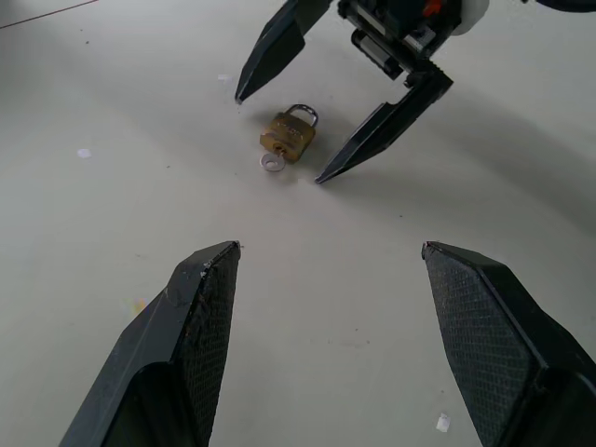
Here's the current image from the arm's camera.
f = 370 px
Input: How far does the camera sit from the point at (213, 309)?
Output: 0.075 m
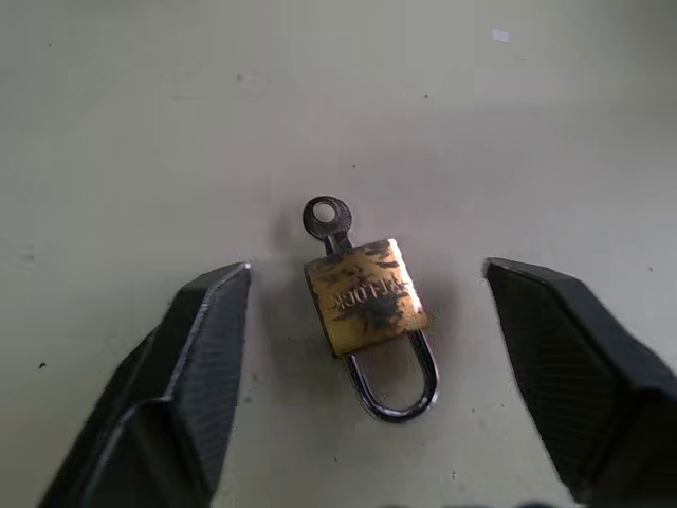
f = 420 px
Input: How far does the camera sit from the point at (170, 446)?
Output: 0.061 m
